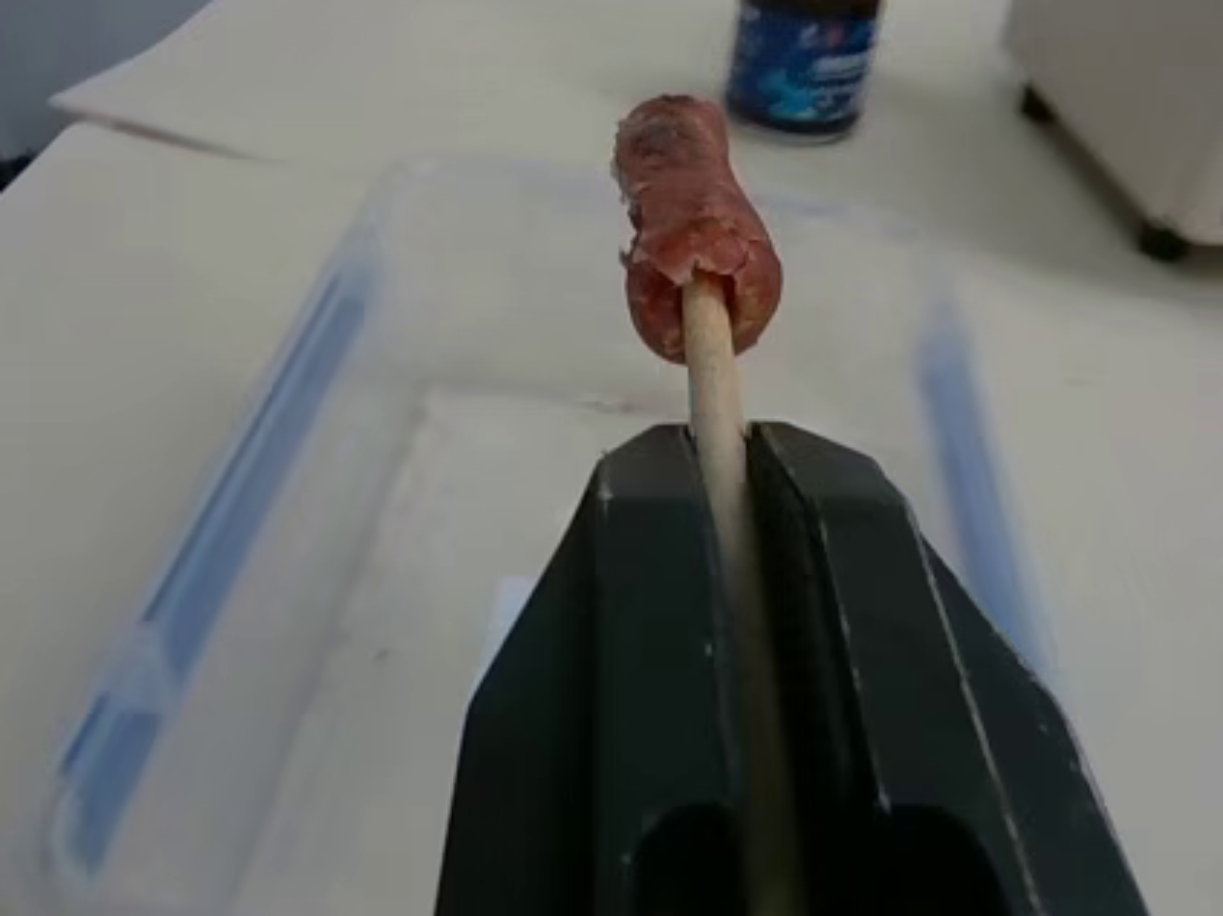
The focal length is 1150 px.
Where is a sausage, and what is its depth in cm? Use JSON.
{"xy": [692, 232], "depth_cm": 12.8}
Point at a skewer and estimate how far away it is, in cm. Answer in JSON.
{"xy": [715, 377], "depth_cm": 10.8}
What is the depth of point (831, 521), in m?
0.074
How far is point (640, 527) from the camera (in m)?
0.075
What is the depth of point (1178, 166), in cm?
37.8
